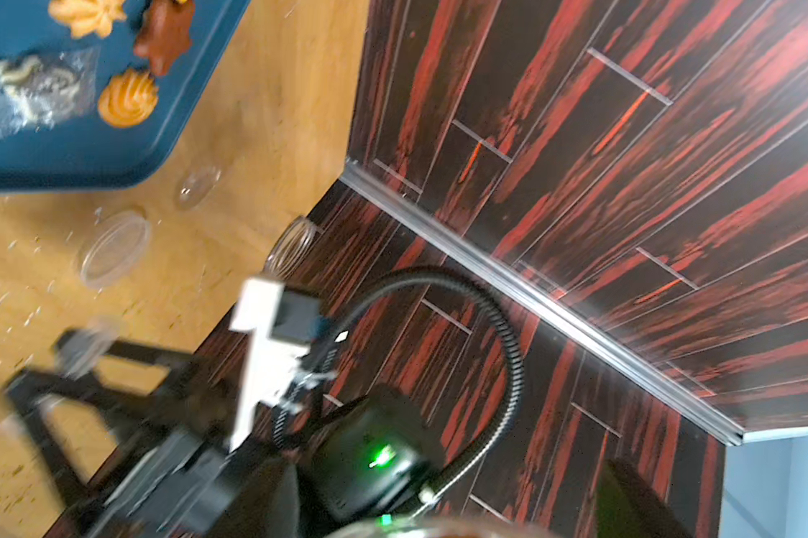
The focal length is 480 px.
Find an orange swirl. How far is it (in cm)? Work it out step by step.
Pixel: (130, 93)
Edge pixels: (106, 121), (151, 76)
Span in pixels = √((151 − 106)² + (121 − 76)²) = 64 px
Real span ≈ 4.1 cm
Depth = focal length × real span ÷ span in pixels = 480 × 4.1 ÷ 64 = 30.7 cm
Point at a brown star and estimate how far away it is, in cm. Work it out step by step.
Pixel: (164, 36)
Edge pixels: (153, 73), (177, 2)
Span in pixels = √((177 − 153)² + (73 − 2)²) = 75 px
Real span ≈ 4.6 cm
Depth = focal length × real span ÷ span in pixels = 480 × 4.6 ÷ 75 = 29.4 cm
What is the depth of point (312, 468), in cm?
26.3
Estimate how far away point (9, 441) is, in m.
0.431
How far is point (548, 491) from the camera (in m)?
0.828
